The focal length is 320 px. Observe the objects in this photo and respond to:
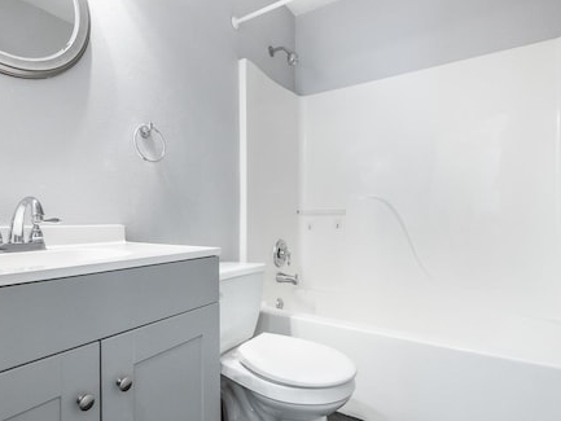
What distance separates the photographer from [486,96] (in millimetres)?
2184

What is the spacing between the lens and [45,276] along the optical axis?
0.55 meters

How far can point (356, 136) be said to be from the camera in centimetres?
250

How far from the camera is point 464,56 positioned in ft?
7.45

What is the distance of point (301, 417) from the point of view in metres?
1.15

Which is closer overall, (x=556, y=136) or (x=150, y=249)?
(x=150, y=249)

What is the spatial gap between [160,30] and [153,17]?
0.05 metres

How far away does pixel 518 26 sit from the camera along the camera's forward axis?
216 cm

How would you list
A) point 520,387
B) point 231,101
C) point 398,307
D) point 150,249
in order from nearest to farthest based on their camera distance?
point 150,249
point 520,387
point 231,101
point 398,307

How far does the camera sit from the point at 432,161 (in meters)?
2.29

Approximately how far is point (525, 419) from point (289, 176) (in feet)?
5.84

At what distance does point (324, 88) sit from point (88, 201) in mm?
2109

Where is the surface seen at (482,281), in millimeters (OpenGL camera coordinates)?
(1167, -430, -2118)

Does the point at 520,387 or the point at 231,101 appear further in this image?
the point at 231,101

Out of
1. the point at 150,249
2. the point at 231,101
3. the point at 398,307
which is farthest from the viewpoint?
the point at 398,307

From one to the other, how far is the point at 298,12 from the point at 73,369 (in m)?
2.91

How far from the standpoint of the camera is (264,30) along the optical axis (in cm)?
230

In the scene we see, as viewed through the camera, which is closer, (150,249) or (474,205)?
(150,249)

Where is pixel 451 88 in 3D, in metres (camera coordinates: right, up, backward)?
(1.04, 0.76, -2.26)

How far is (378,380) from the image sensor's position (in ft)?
5.05

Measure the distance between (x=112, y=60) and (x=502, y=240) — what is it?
2260mm

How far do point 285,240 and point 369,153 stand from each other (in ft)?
2.84

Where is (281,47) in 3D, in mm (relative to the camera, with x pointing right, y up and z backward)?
(-20, 1173, -2392)
